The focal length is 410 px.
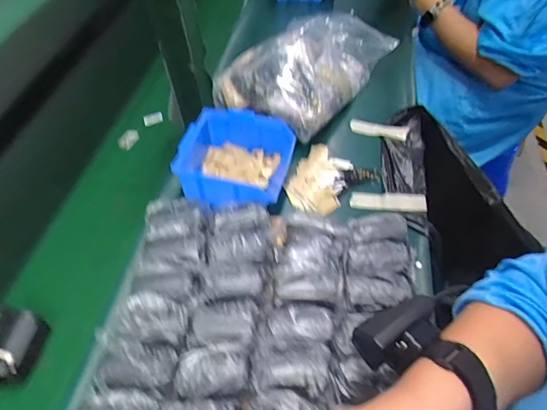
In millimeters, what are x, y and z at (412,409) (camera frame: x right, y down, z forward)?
(88, 130, 258)

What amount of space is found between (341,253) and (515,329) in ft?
0.598

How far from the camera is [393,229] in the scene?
460 millimetres

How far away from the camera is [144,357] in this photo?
0.375 m

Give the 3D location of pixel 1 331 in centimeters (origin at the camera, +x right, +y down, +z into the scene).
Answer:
(-27.8, 13.0, 41.4)

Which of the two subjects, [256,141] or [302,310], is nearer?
[302,310]

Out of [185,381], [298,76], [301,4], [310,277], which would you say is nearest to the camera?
[185,381]

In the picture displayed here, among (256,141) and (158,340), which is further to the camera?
(256,141)

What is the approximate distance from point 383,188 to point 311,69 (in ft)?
0.713

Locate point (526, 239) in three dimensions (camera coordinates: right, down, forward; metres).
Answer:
(0.420, 0.057, 0.674)

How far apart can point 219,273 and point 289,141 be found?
0.742ft

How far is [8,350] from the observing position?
0.408 metres

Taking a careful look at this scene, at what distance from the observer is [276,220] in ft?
1.739

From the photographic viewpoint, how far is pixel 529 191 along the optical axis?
1.573 m

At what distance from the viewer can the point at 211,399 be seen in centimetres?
36.1

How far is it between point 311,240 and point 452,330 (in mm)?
173

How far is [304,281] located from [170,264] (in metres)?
0.150

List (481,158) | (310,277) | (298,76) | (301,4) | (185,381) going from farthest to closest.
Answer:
1. (481,158)
2. (301,4)
3. (298,76)
4. (310,277)
5. (185,381)

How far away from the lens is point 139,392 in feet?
1.189

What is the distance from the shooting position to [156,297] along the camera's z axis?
16.40 inches

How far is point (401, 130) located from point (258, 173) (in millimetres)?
237

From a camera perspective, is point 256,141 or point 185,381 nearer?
point 185,381

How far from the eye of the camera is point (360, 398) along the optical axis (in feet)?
1.162
